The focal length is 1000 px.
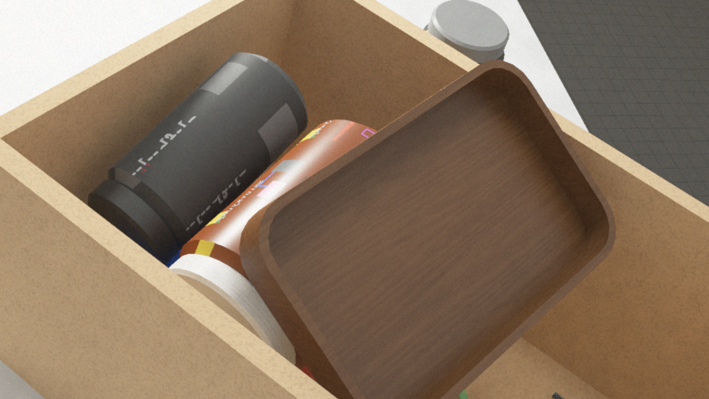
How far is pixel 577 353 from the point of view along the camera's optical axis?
2.171ft

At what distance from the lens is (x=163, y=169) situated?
528 mm

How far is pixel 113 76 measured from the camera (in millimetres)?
528

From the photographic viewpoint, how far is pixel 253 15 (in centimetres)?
61.6

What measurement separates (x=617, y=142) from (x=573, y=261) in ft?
5.734

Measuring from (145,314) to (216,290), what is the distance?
3.4cm

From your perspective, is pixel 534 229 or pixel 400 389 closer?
pixel 400 389

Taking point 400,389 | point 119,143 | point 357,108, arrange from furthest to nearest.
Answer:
point 357,108 → point 119,143 → point 400,389

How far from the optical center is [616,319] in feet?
2.056

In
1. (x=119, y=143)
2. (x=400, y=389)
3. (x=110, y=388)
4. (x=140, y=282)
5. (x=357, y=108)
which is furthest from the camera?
(x=357, y=108)

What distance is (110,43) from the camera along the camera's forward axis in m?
0.803

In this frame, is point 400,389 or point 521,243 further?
point 521,243

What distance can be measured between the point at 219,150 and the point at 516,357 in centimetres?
26.0

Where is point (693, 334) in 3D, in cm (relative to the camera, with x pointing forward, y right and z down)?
(59.7, 20.2, 8.0)

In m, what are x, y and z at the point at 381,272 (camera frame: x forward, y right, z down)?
(0.495, 0.013, 0.036)

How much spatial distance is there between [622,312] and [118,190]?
1.031 ft

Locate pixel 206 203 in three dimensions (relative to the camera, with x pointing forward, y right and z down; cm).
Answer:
(53.9, -8.0, 0.2)

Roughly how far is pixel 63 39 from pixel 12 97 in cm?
8.0

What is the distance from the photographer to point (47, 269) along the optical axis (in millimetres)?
493

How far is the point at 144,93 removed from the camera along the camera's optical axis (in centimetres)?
56.3

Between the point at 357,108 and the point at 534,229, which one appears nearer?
the point at 534,229

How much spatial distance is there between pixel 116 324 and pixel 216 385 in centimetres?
6.3

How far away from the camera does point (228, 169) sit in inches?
21.43
